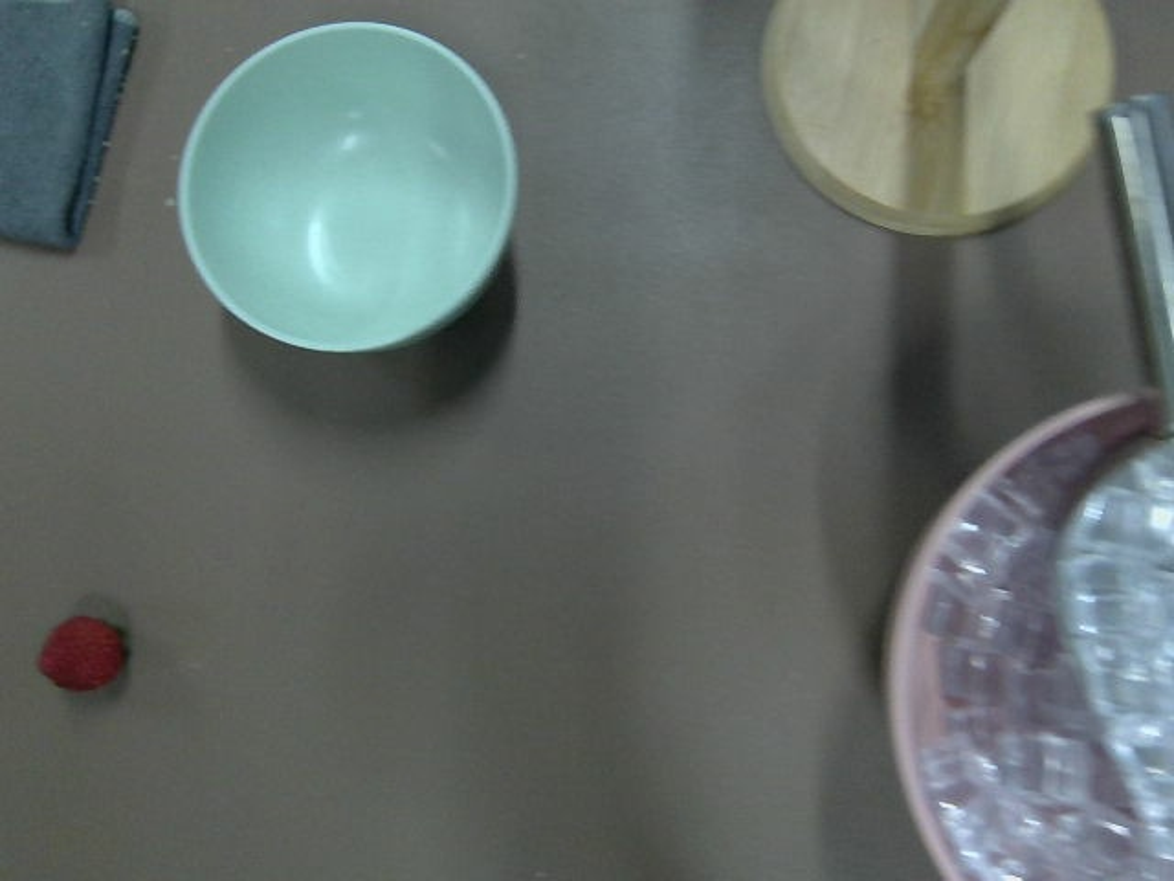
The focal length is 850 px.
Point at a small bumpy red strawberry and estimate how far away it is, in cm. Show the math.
Location: (83, 656)
Endpoints: (48, 637), (118, 672)
Span in pixels = √((118 − 48)² + (672 − 637)²) = 78 px
Physical span ≈ 3.2 cm
Depth = focal length × physical span / span in pixels = 850 × 3.2 / 78 = 34.9 cm
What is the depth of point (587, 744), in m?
0.36
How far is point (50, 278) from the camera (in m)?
0.40
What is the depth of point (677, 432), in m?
0.37
